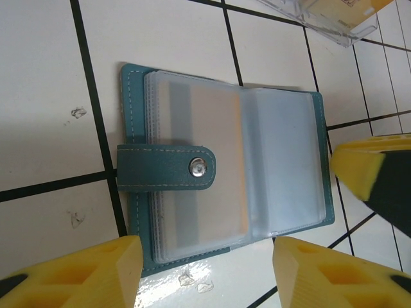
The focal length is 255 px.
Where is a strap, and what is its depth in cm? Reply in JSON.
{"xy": [166, 175], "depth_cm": 11.8}
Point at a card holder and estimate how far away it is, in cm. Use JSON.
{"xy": [231, 161], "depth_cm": 14.8}
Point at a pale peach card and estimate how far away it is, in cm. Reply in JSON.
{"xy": [221, 205], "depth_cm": 14.1}
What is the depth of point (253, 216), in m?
0.153
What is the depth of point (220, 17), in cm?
17.4
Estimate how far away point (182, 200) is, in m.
0.128
